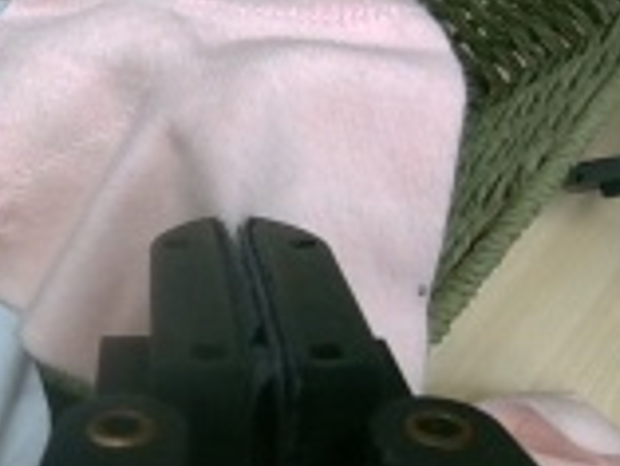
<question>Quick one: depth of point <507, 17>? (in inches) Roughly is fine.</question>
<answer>13 in</answer>
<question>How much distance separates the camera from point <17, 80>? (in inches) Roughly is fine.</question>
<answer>5 in</answer>
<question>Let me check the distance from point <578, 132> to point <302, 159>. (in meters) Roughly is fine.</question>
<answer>0.12 m</answer>
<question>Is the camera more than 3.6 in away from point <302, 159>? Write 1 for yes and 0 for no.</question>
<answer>1</answer>
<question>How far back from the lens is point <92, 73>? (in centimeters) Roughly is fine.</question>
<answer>14 cm</answer>
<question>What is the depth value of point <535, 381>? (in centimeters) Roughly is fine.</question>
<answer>35 cm</answer>
